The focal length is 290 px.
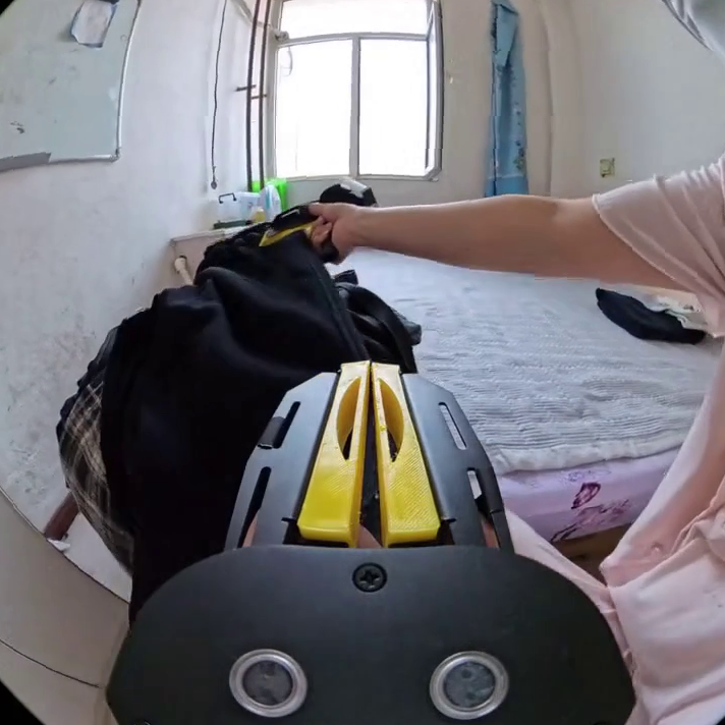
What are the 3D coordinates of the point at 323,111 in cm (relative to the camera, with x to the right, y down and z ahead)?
(-35.9, -212.3, 185.7)

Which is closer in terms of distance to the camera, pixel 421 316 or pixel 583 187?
pixel 421 316

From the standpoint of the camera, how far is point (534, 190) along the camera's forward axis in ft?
5.905

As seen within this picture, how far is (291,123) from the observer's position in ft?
6.322

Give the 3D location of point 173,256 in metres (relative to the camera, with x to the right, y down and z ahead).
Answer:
(-0.982, -0.539, 1.234)

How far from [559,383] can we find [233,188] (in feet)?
6.881

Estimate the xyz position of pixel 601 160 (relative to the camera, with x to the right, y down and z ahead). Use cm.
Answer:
(180.4, -152.9, 135.1)

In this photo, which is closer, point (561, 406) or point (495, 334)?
point (561, 406)

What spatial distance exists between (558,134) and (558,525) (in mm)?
2699

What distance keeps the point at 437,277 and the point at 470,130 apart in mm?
1461

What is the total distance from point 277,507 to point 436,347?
665 mm

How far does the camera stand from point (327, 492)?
0.072m

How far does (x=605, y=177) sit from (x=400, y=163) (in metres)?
1.651

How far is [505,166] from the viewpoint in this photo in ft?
5.535

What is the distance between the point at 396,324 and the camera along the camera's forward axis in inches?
16.50

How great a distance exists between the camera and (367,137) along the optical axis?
194.6 centimetres

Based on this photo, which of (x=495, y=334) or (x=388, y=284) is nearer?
(x=495, y=334)

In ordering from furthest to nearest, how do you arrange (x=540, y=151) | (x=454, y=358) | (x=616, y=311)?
(x=540, y=151)
(x=616, y=311)
(x=454, y=358)

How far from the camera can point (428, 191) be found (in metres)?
1.978

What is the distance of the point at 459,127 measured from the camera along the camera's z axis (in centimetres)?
167.7

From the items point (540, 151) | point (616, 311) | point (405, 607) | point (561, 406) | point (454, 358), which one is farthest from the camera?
point (540, 151)

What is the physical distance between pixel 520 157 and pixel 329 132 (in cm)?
157.8

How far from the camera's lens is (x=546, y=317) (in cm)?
89.9
